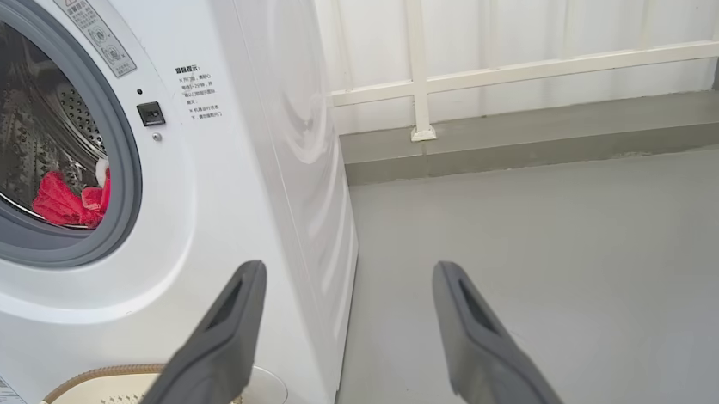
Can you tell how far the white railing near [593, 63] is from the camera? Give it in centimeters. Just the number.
110.6
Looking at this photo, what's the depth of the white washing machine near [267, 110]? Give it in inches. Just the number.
16.3
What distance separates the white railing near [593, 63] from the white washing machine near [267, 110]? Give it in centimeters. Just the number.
100.6
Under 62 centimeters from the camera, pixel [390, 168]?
nope
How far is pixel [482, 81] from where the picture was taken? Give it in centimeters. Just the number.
112.0
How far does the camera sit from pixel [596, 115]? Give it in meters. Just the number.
1.143
